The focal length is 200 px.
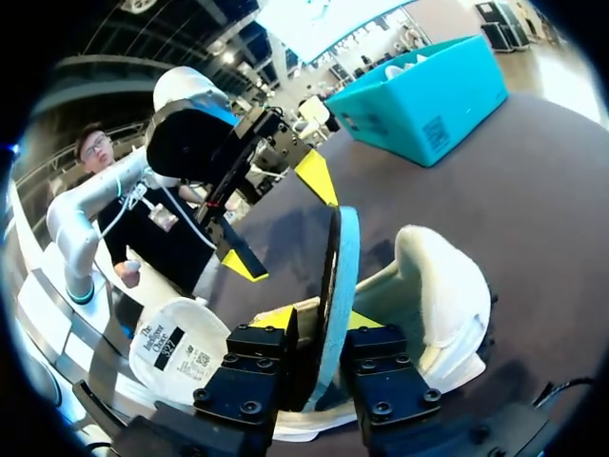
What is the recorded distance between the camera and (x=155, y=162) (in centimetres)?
11.4

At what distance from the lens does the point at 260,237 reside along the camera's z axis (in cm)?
55.9

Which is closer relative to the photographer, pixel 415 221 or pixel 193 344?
pixel 193 344

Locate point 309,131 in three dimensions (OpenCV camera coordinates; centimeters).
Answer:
(-11.5, -142.8, 254.2)

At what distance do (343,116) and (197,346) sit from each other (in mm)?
526

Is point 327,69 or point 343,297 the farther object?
point 327,69

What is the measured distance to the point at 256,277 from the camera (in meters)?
0.160

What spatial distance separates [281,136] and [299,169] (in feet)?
0.119

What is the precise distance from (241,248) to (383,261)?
155 mm

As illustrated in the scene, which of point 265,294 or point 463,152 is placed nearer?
point 463,152

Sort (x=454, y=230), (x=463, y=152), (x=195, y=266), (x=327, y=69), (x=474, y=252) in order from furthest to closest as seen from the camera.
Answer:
(x=327, y=69) → (x=195, y=266) → (x=463, y=152) → (x=454, y=230) → (x=474, y=252)

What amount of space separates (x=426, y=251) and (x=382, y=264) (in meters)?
0.160

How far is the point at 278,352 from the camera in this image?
0.230 feet

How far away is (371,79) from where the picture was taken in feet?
1.486

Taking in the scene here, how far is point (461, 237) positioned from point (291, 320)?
0.179 m

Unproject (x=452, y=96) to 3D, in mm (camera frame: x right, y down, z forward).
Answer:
(197, -202, 191)

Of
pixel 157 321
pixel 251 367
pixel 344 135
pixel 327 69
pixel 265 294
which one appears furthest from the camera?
pixel 327 69

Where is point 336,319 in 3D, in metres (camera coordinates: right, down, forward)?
(0.006, 0.029, 0.064)

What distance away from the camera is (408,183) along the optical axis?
0.270 metres

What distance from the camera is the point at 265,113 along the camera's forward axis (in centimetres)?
14.0

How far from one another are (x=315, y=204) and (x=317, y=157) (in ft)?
1.009

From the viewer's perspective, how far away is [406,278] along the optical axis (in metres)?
0.096

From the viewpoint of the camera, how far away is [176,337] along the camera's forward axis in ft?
0.318
